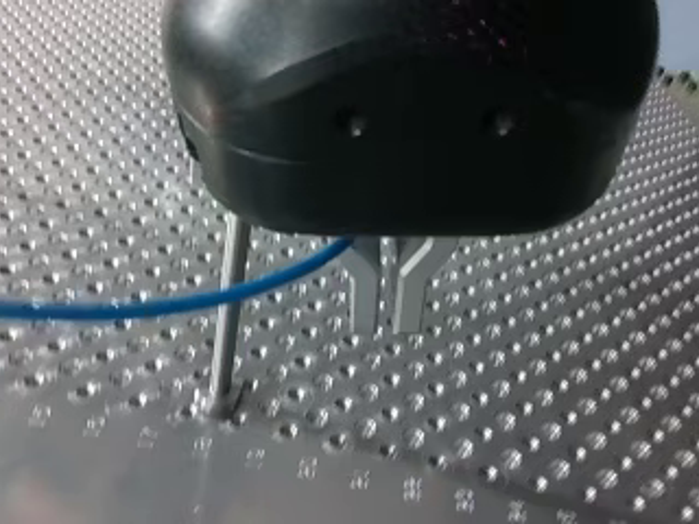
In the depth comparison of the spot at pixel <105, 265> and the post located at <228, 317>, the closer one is the post located at <228, 317>.
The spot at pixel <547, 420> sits 29 cm from the camera.
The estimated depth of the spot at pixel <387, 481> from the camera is 25 cm.
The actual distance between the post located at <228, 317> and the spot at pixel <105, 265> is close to 11 cm.
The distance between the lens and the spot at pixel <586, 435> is 29 cm.
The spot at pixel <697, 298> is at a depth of 40 cm.
